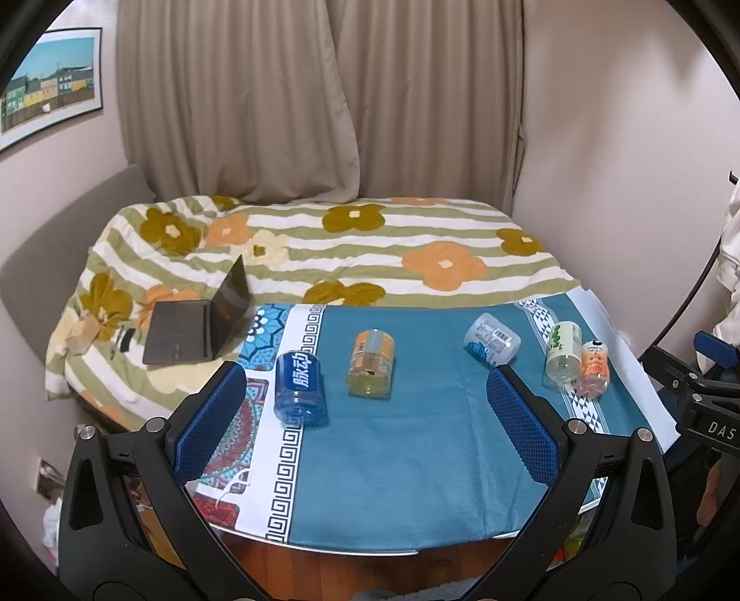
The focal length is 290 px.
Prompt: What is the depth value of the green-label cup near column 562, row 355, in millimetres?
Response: Depth: 350 millimetres.

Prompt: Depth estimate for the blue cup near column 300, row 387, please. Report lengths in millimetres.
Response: It's about 328 millimetres away.

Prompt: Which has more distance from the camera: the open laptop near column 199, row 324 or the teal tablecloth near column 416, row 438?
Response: That's the open laptop.

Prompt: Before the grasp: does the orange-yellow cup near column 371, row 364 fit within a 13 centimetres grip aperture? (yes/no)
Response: Yes.

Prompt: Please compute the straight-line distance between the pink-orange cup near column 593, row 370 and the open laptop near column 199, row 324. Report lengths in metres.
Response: It's about 0.962 metres.

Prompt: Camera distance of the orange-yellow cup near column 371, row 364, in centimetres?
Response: 36.1 centimetres or so.

